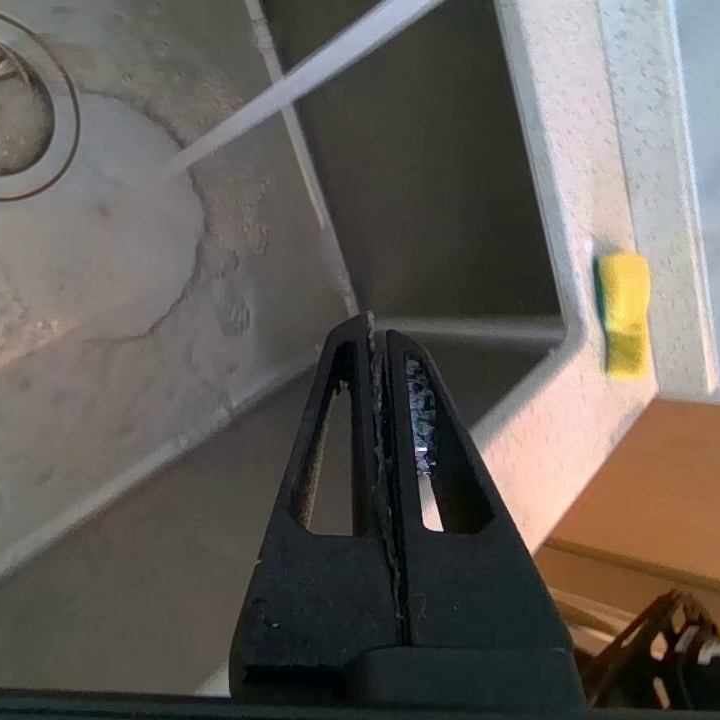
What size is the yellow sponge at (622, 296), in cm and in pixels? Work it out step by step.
Physical size ≈ 10.0 cm
Edges: (622, 250), (622, 378)
Apparent size = 378 - 250 = 128 px
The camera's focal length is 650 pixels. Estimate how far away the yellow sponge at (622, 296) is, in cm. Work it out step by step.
Distance from the camera = focal length × physical size / apparent size = 650 × 10.0 / 128 = 50.8 cm
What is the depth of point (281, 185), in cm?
60.2
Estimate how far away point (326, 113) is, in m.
0.548
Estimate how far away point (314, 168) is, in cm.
59.2
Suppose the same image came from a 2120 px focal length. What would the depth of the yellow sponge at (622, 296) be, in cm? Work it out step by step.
Distance from the camera = focal length × physical size / apparent size = 2120 × 10.0 / 128 = 165.6 cm
